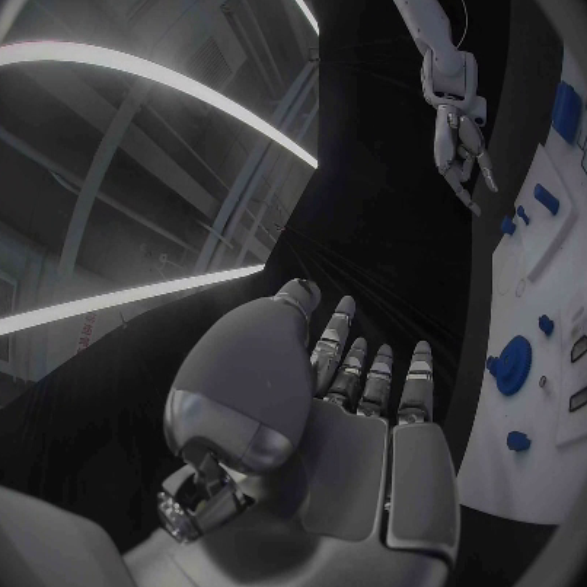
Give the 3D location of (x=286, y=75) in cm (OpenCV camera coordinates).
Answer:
(-8.7, -297.5, 253.5)

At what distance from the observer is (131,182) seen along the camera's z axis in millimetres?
1517

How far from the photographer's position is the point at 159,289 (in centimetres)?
144.5

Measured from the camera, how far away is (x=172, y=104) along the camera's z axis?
151.9cm

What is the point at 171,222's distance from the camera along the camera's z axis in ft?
6.519

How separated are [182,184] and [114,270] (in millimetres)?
1153

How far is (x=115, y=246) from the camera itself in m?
1.624

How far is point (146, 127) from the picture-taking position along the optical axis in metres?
1.416

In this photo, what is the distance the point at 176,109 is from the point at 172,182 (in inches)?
27.40

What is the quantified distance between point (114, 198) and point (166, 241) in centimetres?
74.5

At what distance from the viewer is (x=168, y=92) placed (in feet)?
4.670

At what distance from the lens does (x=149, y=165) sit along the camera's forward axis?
1.567 m

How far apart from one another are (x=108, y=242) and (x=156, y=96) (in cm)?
139.0

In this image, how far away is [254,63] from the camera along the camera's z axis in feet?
6.471

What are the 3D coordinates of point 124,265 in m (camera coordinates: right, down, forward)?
(-1.952, -0.234, 1.753)

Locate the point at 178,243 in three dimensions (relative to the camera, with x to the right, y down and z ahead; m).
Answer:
(-1.425, -0.483, 2.147)

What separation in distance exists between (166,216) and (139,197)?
0.376 metres
